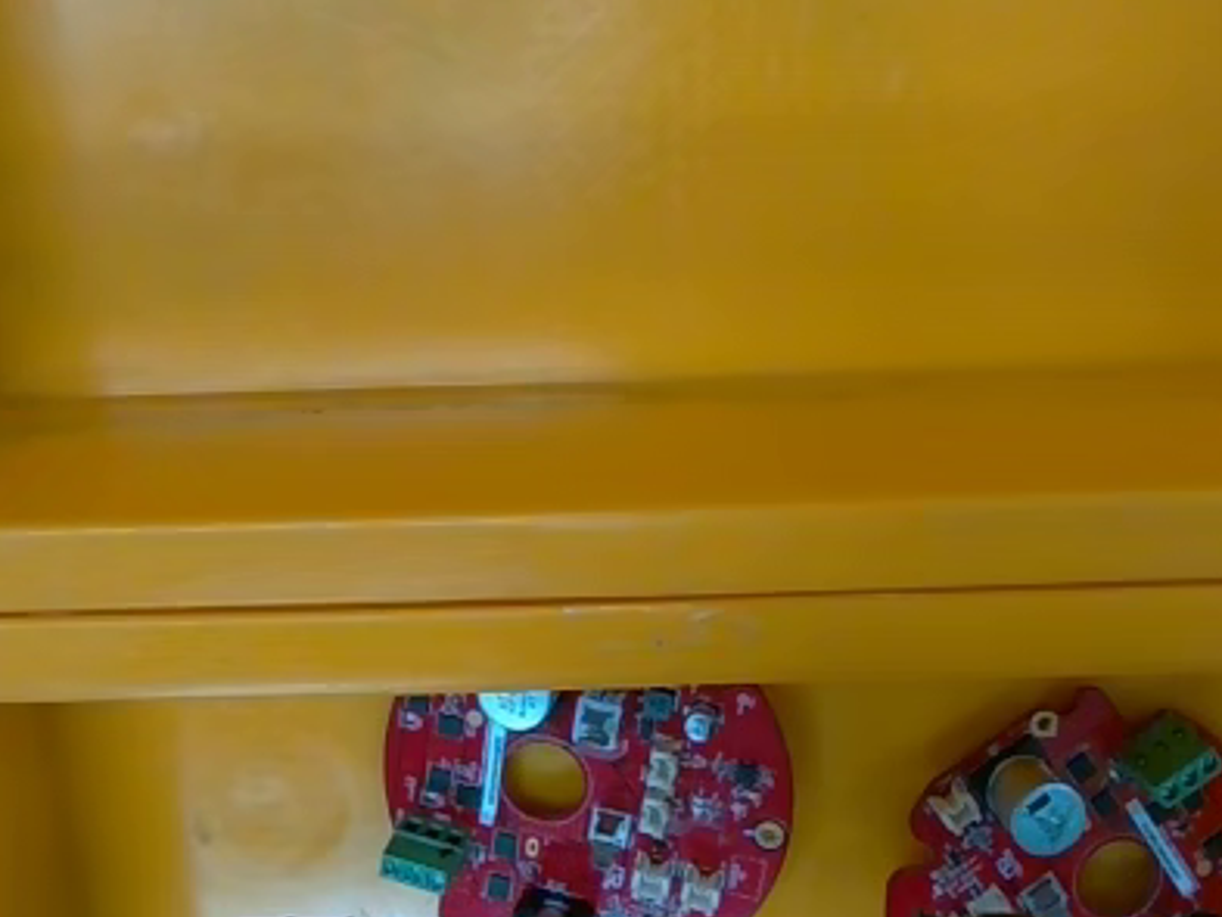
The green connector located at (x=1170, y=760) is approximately 1.7 cm in width.
